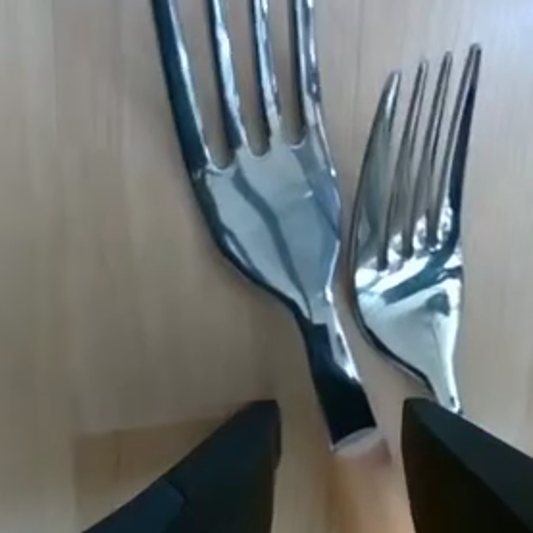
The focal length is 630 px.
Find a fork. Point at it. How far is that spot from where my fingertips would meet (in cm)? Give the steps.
Where the fingertips would meet: pixel (334, 423), depth ≈ 11.0 cm
Fork: pixel (406, 256), depth ≈ 10.4 cm
Ahead = object depth - fingertip depth = 10.4 - 11.0 = -0.6 cm
Right of the fingertips ≈ 1.2 cm
Down from the fingertips ≈ -2.9 cm
Total distance = √(ahead² + right² + down²) = √((-0.6)² + 1.2² + (-2.9)²) = 3.2 cm
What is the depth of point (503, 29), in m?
0.103
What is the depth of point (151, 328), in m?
0.090
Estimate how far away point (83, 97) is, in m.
0.080
